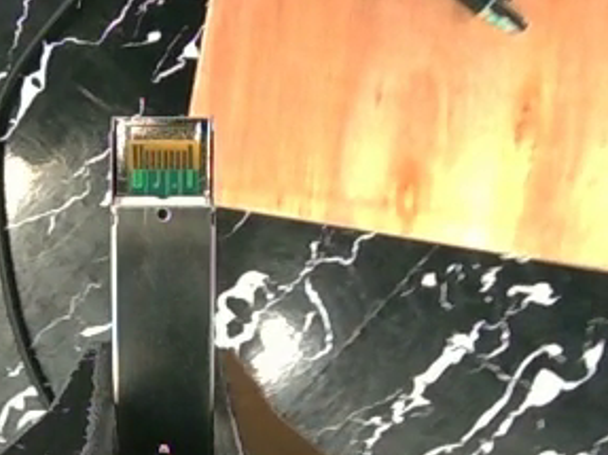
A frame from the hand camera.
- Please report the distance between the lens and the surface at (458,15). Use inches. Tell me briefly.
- Somewhere near 16.9 in.
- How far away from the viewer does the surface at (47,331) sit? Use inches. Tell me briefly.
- 16.5 in or so.
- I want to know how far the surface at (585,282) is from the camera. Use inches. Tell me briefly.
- The camera is 17.5 in from the surface at (585,282).
